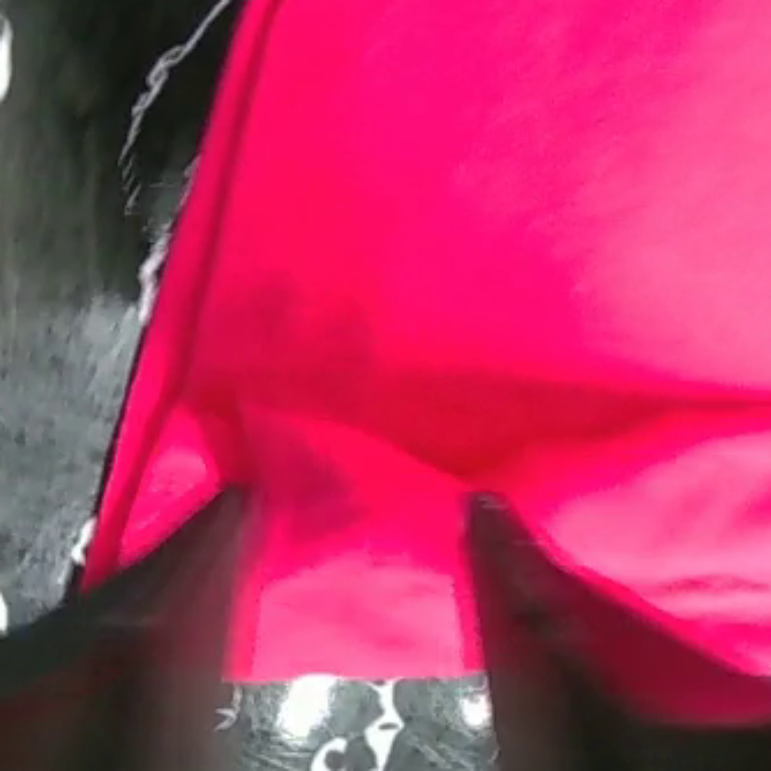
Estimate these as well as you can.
[INFO] the red cloth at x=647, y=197 lateral side relative to the gripper: right
[INFO] forward reach from the fingertips to the red cloth: 0.06m
